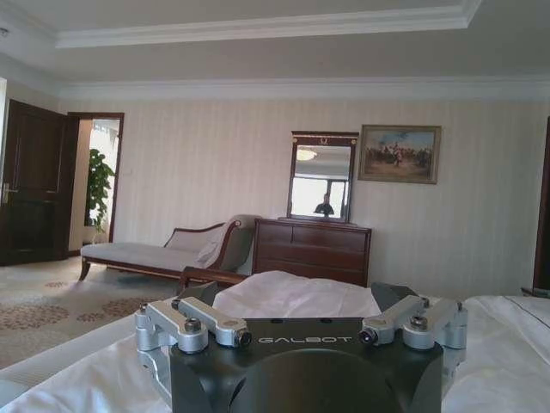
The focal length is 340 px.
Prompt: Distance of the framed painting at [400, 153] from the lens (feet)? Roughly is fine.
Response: Roughly 11 ft from the viewpoint.

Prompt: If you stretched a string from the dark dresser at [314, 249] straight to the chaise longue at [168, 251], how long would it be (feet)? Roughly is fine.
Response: roughly 5 ft

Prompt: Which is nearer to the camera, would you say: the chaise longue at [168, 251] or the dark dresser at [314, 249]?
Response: The dark dresser, it seems.

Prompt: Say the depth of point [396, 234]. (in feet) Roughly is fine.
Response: Close to 11 ft.

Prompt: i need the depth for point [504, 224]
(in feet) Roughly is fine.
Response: 11 ft, roughly.

